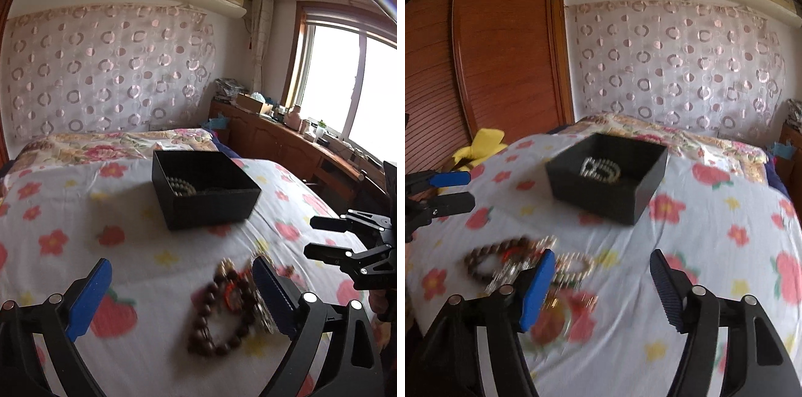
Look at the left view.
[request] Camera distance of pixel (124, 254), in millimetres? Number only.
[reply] 191
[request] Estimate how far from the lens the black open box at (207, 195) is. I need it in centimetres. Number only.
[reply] 21.8
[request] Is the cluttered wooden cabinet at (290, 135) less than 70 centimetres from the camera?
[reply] no
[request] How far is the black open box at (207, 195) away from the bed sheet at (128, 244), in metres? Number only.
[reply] 0.109
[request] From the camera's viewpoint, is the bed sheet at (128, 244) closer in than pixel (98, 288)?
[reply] no
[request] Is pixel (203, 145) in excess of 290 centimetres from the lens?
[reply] no
